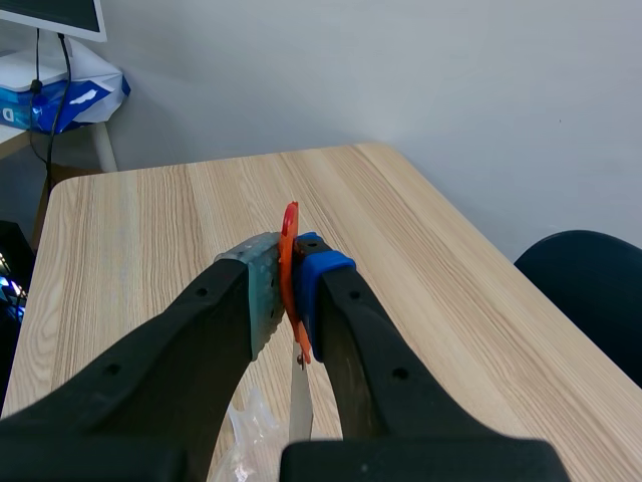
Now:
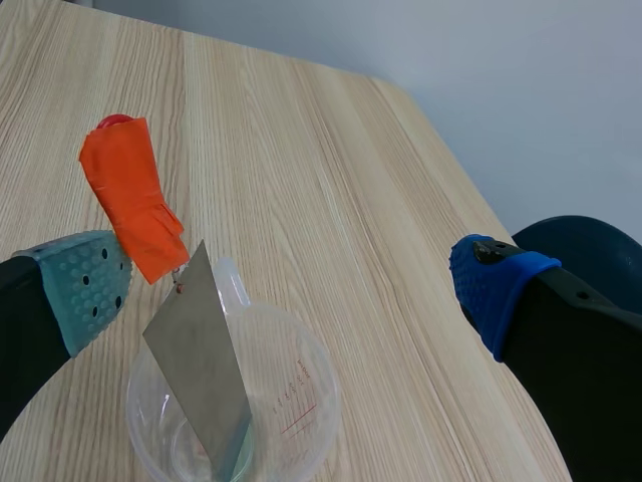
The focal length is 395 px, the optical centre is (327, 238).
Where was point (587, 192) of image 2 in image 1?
[588, 185]
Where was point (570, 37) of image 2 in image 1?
[519, 62]
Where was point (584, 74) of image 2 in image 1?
[544, 88]
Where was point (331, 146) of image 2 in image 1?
[331, 229]
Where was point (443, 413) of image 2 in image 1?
hidden
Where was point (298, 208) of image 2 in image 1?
hidden
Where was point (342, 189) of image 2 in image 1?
hidden
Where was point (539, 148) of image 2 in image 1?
[527, 160]
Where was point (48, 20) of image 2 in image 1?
[85, 198]
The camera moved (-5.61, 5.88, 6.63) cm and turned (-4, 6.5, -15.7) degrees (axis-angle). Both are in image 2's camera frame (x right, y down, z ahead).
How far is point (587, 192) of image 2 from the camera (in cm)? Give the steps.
Same point in image 1: (588, 185)
Lens distortion: small
Without the rotation = (588, 185) rotated by (4, -6.5, 15.7) degrees = (537, 224)
Parallax in x = 537 - 587 = -50 px
Pixels from centre = 537 - 327 = 210 px
Depth = (focal length * move right - pixels from centre * move ahead) / parallax = (395 * (-5.61) - 210 * 6.63) / (-50) = (-2215.95 - 1392.3) / (-50) = -3608.25 / (-50) = 72.2 cm
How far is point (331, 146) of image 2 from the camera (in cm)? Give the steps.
Same point in image 1: (331, 229)
Lens distortion: small
Without the rotation = (331, 229) rotated by (4, -6.5, 15.7) degrees = (293, 197)
Parallax in y = 197 - 146 = 51 px
Pixels from centre = 197 - 238 = -41 px
Depth = (focal length * move down - pixels from centre * move ahead) / parallax = (395 * 5.88 - (-41) * 6.63) / 51 = (2322.6 - (-271.83)) / 51 = 2594.43 / 51 = 50.9 cm
